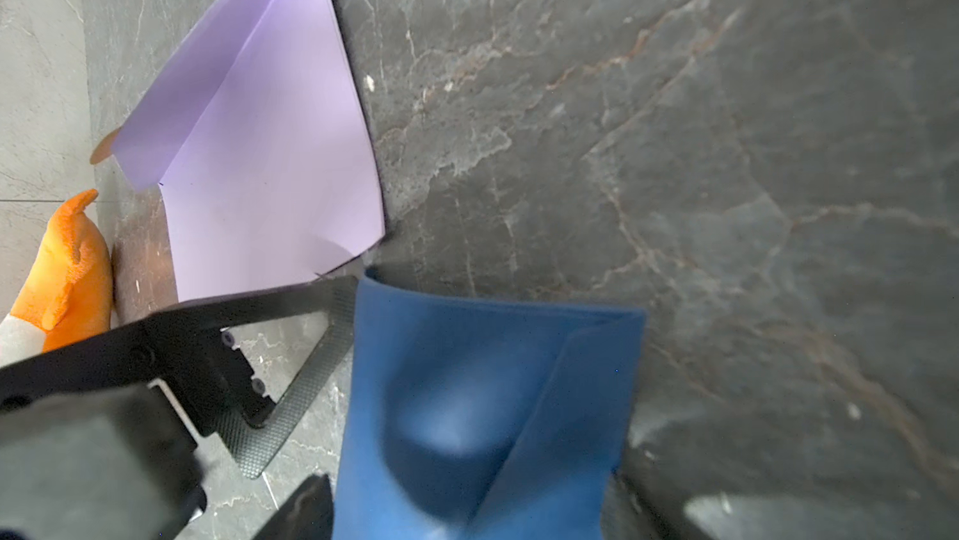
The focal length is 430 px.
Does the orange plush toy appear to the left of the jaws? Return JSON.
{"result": true}

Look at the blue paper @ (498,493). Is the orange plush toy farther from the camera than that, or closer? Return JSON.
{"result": "farther"}

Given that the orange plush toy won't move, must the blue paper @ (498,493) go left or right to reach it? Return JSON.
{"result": "left"}

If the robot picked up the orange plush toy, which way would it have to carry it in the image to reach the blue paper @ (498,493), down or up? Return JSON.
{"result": "down"}

